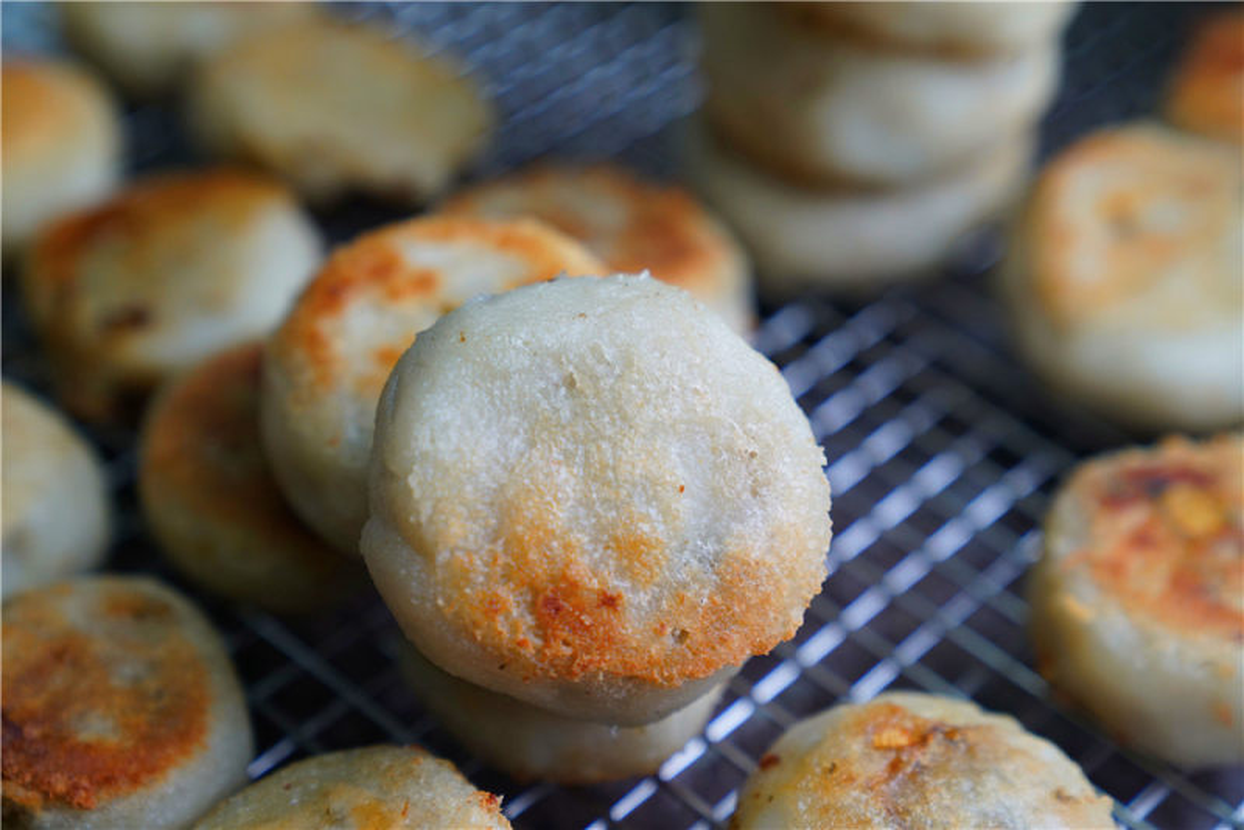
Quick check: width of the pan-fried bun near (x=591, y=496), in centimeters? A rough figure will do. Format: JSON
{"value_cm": 6}

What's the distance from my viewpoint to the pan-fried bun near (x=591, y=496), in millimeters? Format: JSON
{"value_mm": 275}

